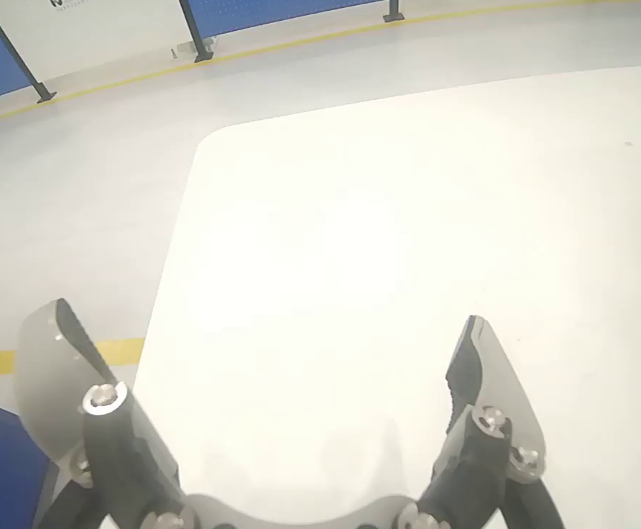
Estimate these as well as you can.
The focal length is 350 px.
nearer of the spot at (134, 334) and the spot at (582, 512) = the spot at (582, 512)
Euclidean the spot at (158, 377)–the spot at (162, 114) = 254.4 centimeters
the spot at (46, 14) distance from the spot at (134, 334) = 290.7 centimeters
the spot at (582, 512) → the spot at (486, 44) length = 269.3 centimeters
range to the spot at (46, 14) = 251.4 centimeters
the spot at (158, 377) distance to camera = 28.5 centimeters
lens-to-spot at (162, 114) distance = 236.8 centimeters
